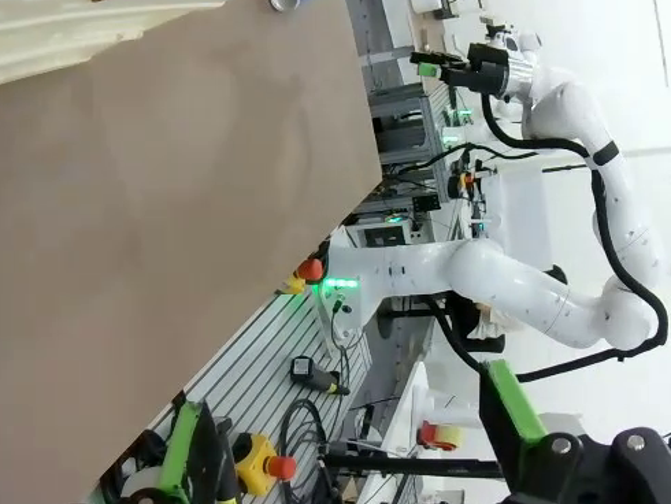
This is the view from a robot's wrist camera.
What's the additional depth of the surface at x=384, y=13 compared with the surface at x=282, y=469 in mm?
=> 3403 mm
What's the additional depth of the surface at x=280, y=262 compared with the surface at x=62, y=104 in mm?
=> 355 mm
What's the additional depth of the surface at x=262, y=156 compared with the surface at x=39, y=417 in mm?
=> 341 mm
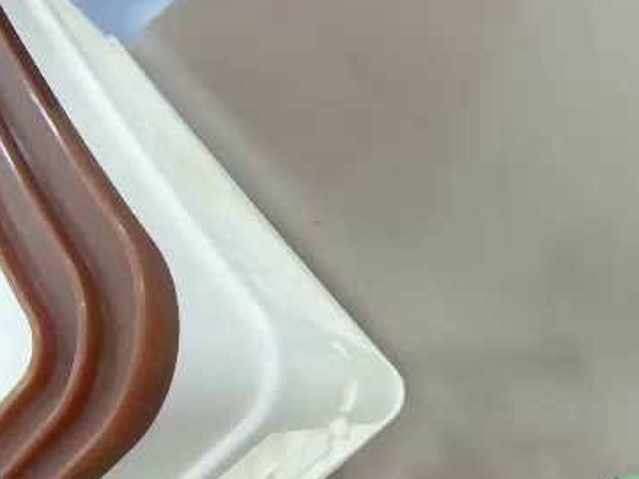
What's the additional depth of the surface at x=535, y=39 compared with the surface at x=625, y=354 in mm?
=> 45 mm
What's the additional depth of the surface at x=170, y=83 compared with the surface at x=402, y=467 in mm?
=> 77 mm
